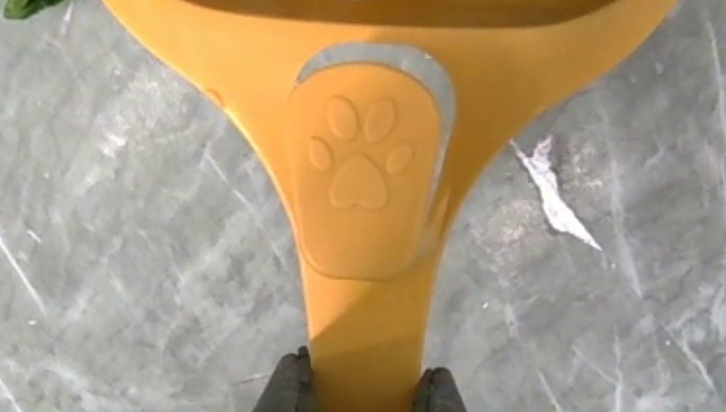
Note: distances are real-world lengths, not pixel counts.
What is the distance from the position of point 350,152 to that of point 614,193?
0.432 feet

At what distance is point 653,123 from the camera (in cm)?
21.3

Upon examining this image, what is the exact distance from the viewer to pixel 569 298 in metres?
0.233

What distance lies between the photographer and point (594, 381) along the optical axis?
0.240m

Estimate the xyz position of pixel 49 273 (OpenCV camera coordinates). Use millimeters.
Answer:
(-93, 20, 255)

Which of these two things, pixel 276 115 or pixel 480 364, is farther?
pixel 480 364

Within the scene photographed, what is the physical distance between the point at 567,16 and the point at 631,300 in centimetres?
13.1

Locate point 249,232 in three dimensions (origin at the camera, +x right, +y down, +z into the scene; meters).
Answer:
(-0.032, 0.008, 0.240)

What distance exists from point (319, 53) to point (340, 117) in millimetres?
17

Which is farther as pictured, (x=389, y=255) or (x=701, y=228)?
(x=701, y=228)

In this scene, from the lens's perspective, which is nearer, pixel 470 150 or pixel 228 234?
pixel 470 150

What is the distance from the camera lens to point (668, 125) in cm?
21.3

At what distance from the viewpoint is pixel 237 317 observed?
25.1cm

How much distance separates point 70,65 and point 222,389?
0.104 m

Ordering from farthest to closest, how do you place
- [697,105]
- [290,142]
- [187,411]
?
[187,411] → [697,105] → [290,142]

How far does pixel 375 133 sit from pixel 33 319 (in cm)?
19.0

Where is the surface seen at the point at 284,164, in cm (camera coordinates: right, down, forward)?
(-1.1, -0.6, 12.4)

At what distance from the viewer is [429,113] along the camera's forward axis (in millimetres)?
107

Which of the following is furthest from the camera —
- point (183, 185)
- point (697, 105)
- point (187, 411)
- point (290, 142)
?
point (187, 411)

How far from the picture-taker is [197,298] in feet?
0.821

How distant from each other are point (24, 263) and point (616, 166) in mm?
173

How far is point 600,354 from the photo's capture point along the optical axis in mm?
237

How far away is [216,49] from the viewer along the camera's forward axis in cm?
12.4
